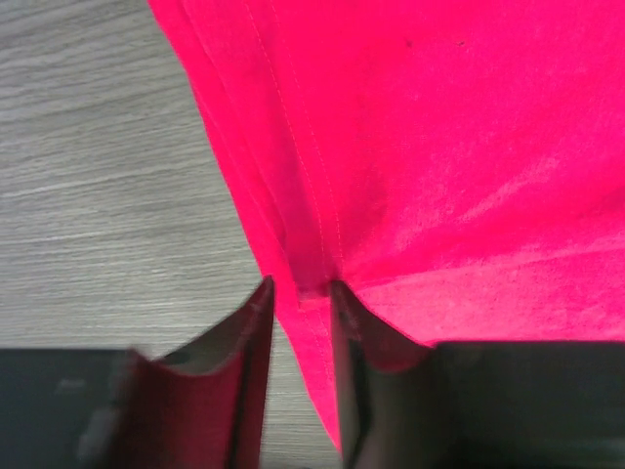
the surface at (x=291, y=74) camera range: 11.8 cm
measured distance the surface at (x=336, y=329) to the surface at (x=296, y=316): 6.6 cm
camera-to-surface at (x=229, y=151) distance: 13.6 cm
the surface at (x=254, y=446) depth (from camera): 8.9 cm
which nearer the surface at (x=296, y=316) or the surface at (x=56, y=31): the surface at (x=56, y=31)
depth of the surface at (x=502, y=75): 11.1 cm
